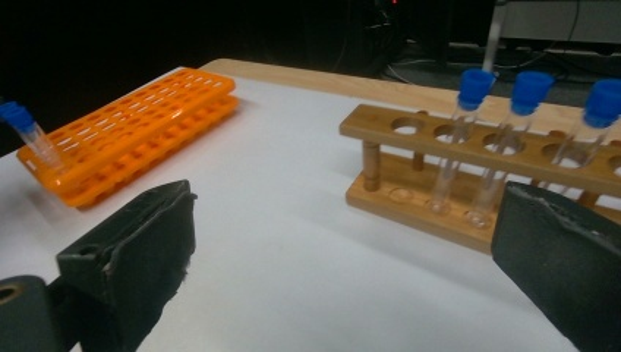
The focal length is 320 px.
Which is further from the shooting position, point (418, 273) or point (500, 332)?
point (418, 273)

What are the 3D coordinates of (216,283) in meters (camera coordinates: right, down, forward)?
(-0.073, 0.084, 0.248)

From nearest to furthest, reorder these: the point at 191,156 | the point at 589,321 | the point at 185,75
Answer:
1. the point at 589,321
2. the point at 191,156
3. the point at 185,75

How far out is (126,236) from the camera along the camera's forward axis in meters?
0.061

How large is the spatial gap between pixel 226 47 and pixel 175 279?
165.3 cm

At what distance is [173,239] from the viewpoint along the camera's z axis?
0.075 metres

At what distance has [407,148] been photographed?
212 millimetres

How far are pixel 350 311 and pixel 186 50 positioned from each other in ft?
4.587

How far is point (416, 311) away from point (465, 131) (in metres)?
0.120

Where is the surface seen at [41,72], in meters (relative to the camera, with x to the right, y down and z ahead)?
(-0.750, -0.288, 0.884)

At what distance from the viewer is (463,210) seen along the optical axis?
9.67 inches

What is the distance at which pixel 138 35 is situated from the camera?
3.709ft

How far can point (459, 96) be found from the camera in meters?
0.187

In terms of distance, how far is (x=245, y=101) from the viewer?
481mm

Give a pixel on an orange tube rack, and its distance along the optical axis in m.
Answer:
[138,131], 0.360 m

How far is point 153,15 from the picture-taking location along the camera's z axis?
3.840 feet

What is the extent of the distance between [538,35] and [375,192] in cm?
157.3

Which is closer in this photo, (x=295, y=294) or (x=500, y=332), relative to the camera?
(x=500, y=332)

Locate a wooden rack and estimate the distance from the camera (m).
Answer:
[381, 126], 0.223 m
